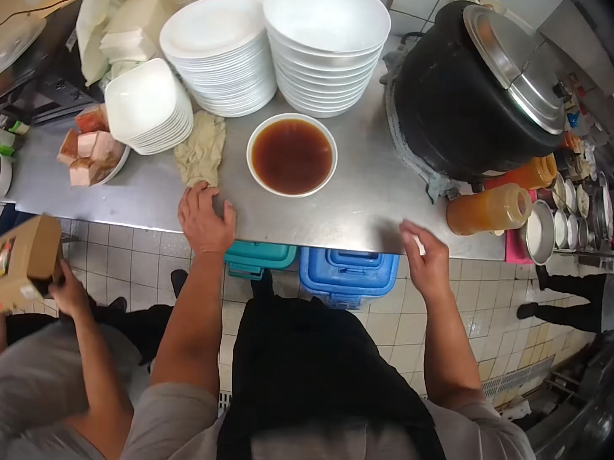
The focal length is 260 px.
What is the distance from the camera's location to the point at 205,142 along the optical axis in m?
0.499

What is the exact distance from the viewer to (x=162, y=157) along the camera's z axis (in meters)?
0.519

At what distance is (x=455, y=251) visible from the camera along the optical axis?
56.5cm

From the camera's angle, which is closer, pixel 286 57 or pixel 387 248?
pixel 286 57

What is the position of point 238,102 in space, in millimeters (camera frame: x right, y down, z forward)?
(-130, -256, 460)

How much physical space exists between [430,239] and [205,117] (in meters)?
0.508

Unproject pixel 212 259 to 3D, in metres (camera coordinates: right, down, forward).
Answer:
(-0.176, 0.057, 0.466)

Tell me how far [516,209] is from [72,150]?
926mm

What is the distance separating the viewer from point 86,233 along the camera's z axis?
4.100 ft

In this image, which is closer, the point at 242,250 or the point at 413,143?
the point at 413,143

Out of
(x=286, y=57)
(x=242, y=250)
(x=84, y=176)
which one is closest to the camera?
(x=286, y=57)

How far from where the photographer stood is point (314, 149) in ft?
1.521

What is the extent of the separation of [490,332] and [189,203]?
6.503ft

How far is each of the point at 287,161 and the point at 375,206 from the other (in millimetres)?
215

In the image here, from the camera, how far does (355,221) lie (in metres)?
0.541

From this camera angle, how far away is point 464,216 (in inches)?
19.41

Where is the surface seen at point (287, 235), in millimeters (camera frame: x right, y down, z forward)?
(-40, 11, 529)

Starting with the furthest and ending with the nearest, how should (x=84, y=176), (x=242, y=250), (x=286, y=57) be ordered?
(x=242, y=250), (x=84, y=176), (x=286, y=57)

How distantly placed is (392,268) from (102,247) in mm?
1639

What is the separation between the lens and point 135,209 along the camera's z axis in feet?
1.695

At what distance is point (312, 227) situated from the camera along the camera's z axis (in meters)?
0.534

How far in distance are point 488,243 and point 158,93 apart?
0.815 metres
